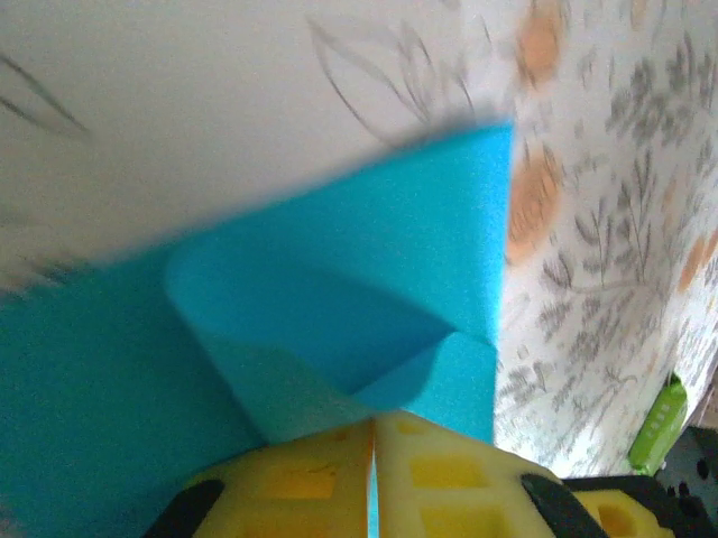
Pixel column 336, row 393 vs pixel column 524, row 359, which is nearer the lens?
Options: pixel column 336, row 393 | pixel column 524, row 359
pixel column 336, row 393
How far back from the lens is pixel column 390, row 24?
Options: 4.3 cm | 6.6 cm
6.6 cm
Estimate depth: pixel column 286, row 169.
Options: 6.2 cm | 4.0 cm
6.2 cm
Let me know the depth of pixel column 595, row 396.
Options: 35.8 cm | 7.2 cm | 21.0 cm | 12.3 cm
21.0 cm
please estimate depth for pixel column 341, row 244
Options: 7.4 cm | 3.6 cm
7.4 cm
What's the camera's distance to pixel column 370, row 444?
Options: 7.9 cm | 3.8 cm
7.9 cm
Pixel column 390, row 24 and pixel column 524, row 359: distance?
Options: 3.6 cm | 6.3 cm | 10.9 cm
10.9 cm
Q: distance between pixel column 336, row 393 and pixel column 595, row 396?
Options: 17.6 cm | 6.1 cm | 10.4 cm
17.6 cm
